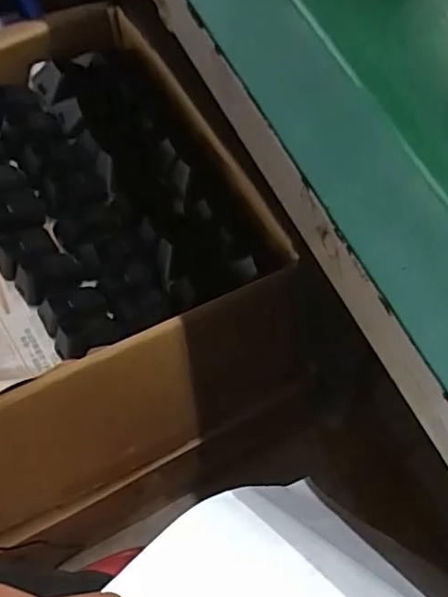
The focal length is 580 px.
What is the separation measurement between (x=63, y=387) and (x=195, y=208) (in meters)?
0.26

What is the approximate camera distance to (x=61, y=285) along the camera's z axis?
25.41 inches

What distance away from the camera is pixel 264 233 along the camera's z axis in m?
0.68

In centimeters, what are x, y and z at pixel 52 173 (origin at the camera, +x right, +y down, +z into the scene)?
(-19.9, -13.7, 72.9)

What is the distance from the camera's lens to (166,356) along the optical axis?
65.7 centimetres

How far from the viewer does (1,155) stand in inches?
28.70

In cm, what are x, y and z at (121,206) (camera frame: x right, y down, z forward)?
(-12.0, -10.1, 72.6)

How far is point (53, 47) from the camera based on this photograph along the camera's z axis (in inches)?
30.00

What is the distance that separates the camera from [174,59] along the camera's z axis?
0.78m

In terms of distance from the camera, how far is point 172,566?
266mm

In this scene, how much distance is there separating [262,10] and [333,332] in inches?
16.24

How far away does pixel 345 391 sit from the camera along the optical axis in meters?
0.93

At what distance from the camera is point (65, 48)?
76.0 centimetres

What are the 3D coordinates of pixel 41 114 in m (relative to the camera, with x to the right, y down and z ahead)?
(-0.210, -0.204, 0.738)

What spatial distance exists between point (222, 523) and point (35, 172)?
560 millimetres

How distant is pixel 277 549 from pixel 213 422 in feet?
1.55
